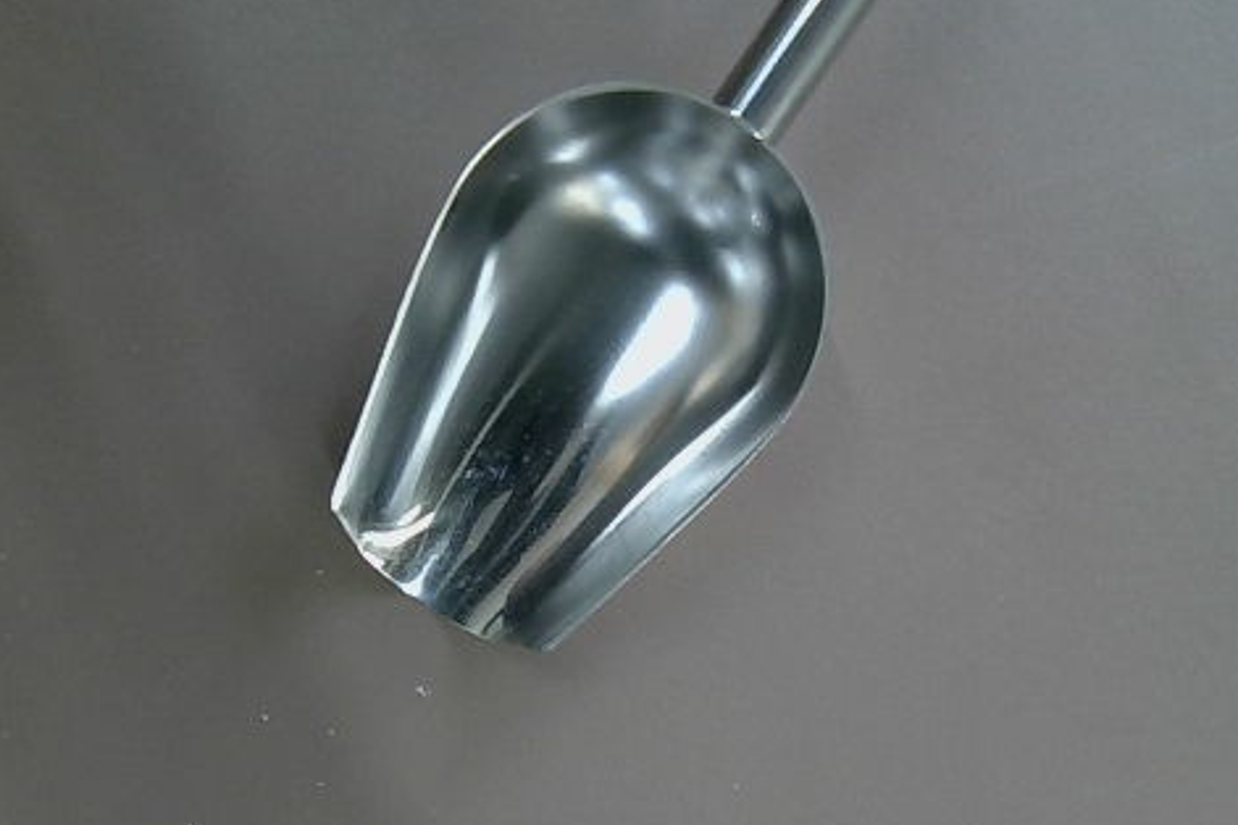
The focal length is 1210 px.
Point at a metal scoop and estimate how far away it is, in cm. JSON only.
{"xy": [600, 345], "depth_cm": 30.5}
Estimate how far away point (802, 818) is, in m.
0.34
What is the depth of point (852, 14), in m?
0.28
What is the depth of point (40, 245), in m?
0.33
